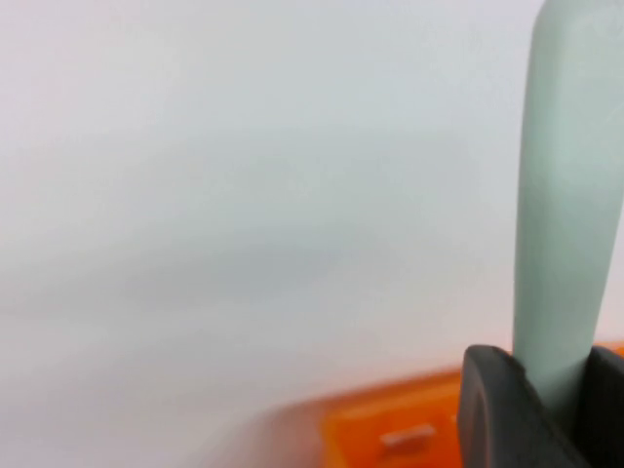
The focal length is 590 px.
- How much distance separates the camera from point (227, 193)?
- About 11.7 inches.
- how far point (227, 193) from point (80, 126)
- Around 2.9 inches, point to point.
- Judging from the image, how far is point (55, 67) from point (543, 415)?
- I get 9.7 inches.
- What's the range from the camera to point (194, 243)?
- Depth: 12.1 inches.
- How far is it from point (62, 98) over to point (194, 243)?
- Straight line: 3.6 inches.
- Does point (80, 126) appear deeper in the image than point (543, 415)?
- yes
